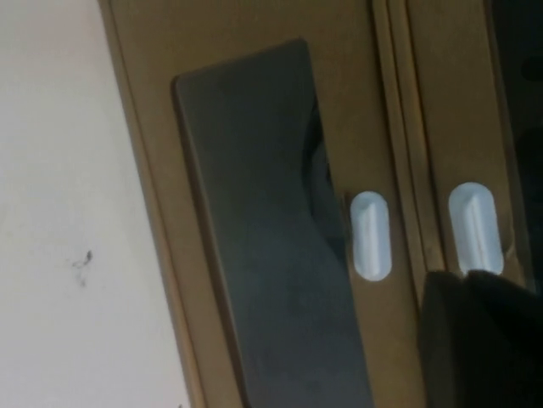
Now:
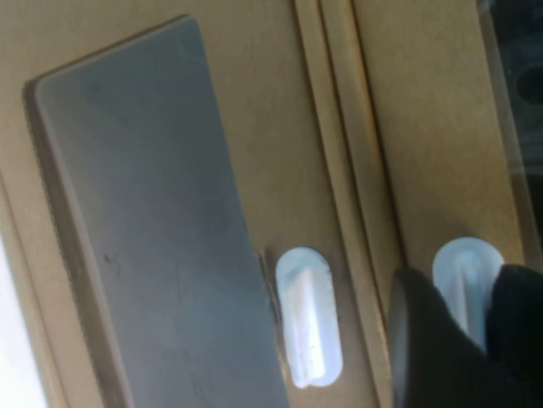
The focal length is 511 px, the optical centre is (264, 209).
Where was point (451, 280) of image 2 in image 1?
[465, 210]
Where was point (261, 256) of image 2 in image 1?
[342, 198]
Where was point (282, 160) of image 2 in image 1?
[355, 136]
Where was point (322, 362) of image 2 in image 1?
[379, 266]
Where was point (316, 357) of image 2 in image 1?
[375, 263]
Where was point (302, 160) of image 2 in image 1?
[370, 136]
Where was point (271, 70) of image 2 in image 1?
[351, 77]
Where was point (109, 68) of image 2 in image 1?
[232, 72]
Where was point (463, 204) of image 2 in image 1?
[473, 164]
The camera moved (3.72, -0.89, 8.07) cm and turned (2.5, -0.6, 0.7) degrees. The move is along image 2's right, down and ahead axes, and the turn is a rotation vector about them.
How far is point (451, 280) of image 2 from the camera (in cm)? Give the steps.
Match in image 1: (465, 210)
Lens distortion: small
Corrected for the turn = (465, 210) rotated by (-2.5, 0.6, -0.7) degrees = (472, 230)
Disparity in y = 230 - 280 = -50 px
Pixels from centre = 230 - 209 = 21 px
Depth = (focal length * move down - pixels from centre * move ahead) / disparity = (511 * (-0.89) - 21 * 8.07) / (-50) = (-454.79 - 169.47) / (-50) = -624.26 / (-50) = 12.5 cm
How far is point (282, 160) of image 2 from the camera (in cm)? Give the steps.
Match in image 1: (355, 136)
Lens distortion: small
Corrected for the turn = (355, 136) rotated by (-2.5, 0.6, -0.7) degrees = (359, 157)
Disparity in x = 359 - 282 = 77 px
Pixels from centre = 359 - 264 = 95 px
Depth = (focal length * move right - pixels from centre * move ahead) / disparity = (511 * 3.72 - 95 * 8.07) / 77 = (1900.92 - 766.65) / 77 = 1134.27 / 77 = 14.7 cm
